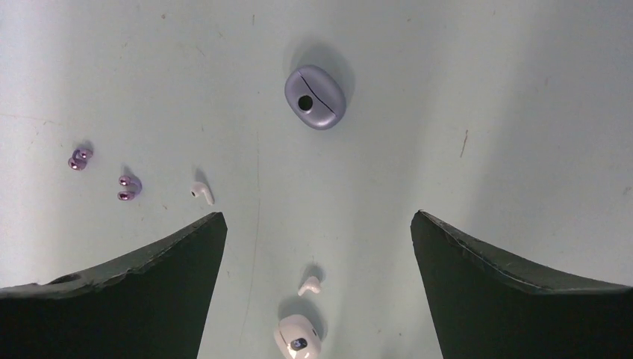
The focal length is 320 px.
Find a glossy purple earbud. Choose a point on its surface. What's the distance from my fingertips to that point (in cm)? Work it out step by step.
Where the fingertips would meet: pixel (318, 218), depth ≈ 14.9 cm
Glossy purple earbud: pixel (78, 161), depth ≈ 38.8 cm
Forward = object depth - fingertip depth = 38.8 - 14.9 = 23.9 cm
Right of the fingertips ≈ -29.4 cm
Down from the fingertips ≈ -4.1 cm
Total distance = sqrt(forward^2 + right^2 + down^2) = sqrt(23.9^2 + (-29.4)^2 + (-4.1)^2) = 38.1 cm
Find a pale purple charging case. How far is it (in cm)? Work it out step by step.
Pixel: (315, 96)
Opposite edges: (292, 74), (338, 120)
Apparent size = sqrt((338 - 292)^2 + (120 - 74)^2) = 65 px
Physical size ≈ 6.2 cm
Depth = focal length * physical size / apparent size = 320 * 6.2 / 65 = 30.5 cm
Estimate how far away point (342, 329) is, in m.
0.36
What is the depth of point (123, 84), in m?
0.37
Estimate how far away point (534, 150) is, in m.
0.29
